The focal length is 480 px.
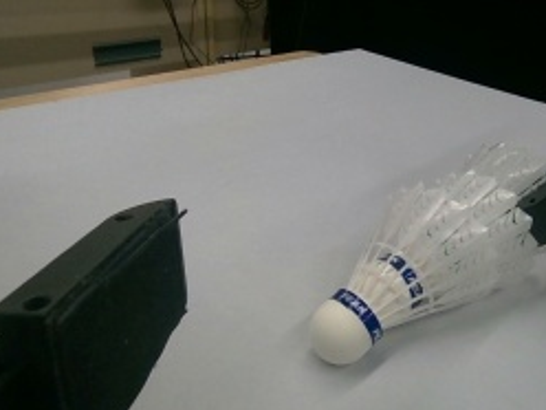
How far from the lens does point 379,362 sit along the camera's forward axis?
19.4 centimetres

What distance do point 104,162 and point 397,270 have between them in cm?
24.0

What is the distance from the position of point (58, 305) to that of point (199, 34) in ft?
5.63

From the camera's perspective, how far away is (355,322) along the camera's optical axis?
0.595 feet

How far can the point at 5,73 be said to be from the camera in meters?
1.39

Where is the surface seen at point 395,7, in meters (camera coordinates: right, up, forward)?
(0.367, 0.594, 1.380)

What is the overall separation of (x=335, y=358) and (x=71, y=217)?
0.599 ft

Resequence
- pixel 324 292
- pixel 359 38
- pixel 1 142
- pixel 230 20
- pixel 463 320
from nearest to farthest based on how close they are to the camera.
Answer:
1. pixel 463 320
2. pixel 324 292
3. pixel 1 142
4. pixel 359 38
5. pixel 230 20

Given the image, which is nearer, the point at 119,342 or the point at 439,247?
the point at 119,342

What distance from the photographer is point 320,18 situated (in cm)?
147.8

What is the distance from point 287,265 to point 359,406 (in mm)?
89

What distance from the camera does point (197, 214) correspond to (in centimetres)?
29.3

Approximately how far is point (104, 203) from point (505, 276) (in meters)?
0.23

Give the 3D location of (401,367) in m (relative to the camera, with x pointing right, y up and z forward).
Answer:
(0.053, -0.066, 0.191)

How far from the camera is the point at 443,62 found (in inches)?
50.45

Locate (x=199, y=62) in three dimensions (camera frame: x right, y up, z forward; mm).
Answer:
(-249, 497, 1711)

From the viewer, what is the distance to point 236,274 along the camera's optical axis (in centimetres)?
24.6

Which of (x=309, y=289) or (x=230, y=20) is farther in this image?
(x=230, y=20)

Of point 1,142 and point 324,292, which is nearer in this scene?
point 324,292

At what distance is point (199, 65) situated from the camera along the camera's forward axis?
1.71m

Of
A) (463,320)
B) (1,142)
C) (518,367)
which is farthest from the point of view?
(1,142)

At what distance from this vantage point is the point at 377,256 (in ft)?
0.65

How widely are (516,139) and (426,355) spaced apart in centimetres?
27.1
